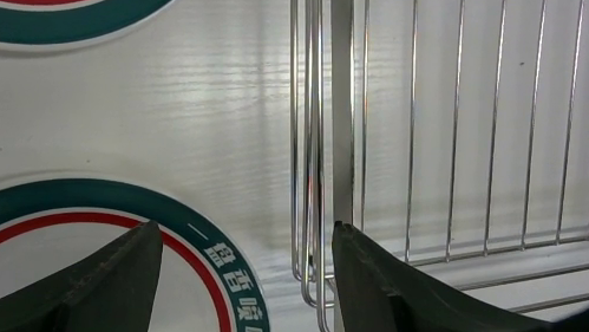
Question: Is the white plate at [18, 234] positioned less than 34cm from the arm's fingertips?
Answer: Yes.

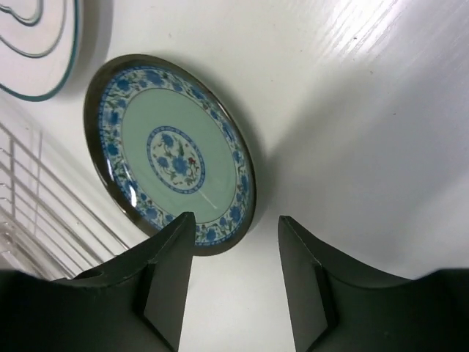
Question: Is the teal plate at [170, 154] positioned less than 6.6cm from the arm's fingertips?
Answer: No.

